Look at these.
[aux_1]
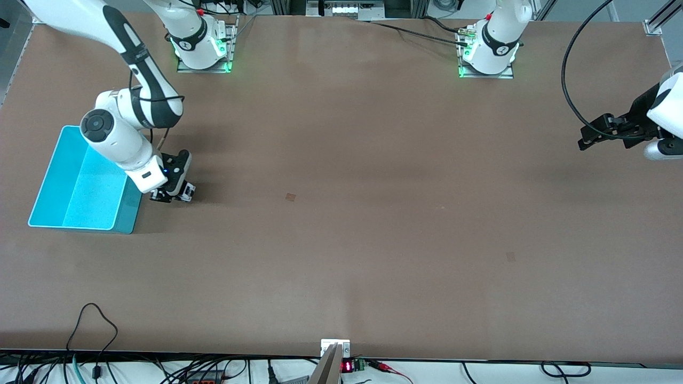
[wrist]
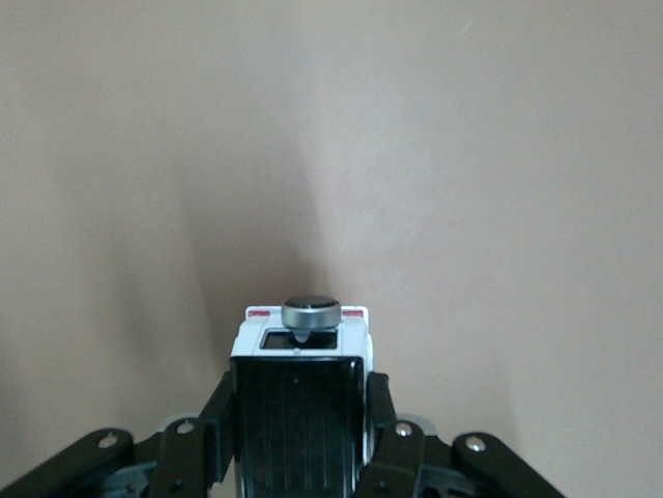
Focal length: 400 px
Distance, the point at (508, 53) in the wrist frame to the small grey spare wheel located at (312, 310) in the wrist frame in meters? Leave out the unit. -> 0.182
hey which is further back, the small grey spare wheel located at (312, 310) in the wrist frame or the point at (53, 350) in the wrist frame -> point at (53, 350) in the wrist frame
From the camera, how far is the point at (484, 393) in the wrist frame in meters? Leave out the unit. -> 0.233
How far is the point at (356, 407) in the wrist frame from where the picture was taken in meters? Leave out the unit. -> 0.135
